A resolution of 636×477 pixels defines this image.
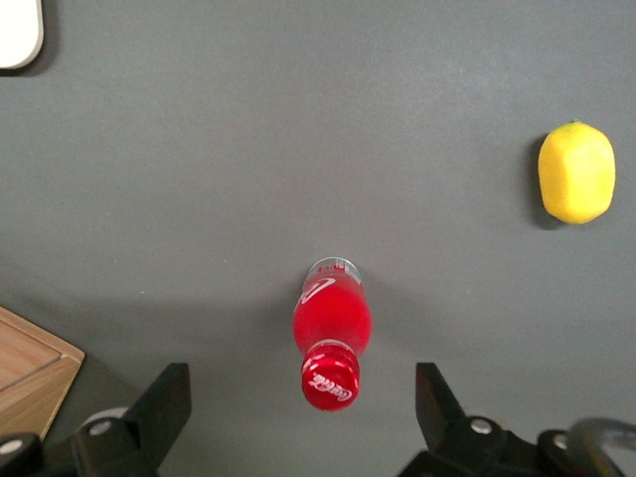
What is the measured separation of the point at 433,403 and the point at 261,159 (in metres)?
0.279

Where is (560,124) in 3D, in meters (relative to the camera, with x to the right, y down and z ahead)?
(0.210, -0.101, 0.335)

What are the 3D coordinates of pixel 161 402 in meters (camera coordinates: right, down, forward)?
(-0.051, 0.052, 0.119)

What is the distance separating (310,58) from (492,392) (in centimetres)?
35.4

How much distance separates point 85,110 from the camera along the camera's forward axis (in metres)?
0.344

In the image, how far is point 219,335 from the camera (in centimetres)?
36.6

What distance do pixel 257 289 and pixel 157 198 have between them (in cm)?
12.5

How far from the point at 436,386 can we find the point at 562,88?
32.9 cm

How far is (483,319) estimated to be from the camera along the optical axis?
0.358m

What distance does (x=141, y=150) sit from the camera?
1.138 ft

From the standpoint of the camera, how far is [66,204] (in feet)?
1.164

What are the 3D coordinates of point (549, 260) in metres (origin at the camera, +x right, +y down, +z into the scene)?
(0.208, 0.020, 0.350)

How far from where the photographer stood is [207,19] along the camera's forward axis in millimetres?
331

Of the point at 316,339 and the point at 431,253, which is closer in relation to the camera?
the point at 316,339

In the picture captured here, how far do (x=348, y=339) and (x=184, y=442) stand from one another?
0.274m

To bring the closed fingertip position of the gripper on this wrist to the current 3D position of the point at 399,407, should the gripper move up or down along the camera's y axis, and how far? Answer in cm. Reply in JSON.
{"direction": "down", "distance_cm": 11.1}

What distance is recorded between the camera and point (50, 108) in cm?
34.4

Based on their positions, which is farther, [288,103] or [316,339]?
[288,103]

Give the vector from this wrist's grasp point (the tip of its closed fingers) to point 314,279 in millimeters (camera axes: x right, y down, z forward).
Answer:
(4, -23, 128)

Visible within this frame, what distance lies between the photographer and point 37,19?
0.327 metres

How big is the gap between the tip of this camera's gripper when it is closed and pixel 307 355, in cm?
3.3

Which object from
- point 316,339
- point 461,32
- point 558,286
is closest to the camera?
point 316,339

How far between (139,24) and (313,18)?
0.153m

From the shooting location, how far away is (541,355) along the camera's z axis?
36.1cm

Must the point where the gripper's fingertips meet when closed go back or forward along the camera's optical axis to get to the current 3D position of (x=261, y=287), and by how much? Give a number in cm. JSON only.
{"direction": "forward", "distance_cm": 20.4}

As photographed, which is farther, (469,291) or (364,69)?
(469,291)

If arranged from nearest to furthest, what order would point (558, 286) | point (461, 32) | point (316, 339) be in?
point (316, 339), point (461, 32), point (558, 286)
